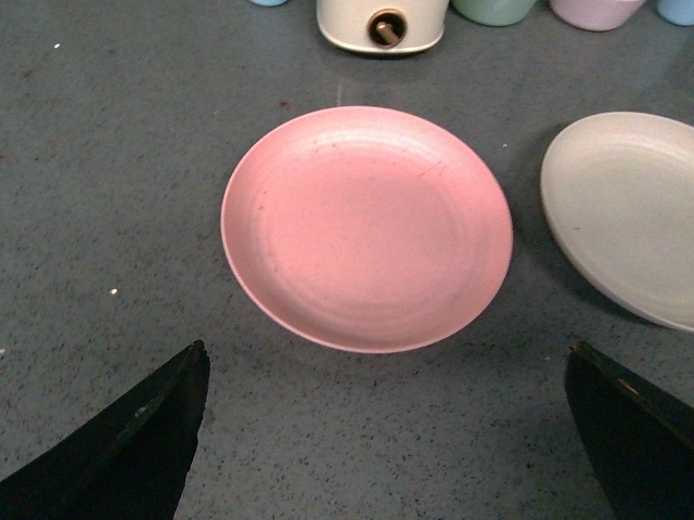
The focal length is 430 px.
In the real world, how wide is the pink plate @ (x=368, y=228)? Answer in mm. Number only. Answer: 219
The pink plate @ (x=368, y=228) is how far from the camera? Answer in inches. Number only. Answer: 14.1
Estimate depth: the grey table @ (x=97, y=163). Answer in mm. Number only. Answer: 374
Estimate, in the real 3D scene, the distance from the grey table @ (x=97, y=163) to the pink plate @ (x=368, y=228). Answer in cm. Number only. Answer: 24.3
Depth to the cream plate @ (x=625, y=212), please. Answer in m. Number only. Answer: 0.373
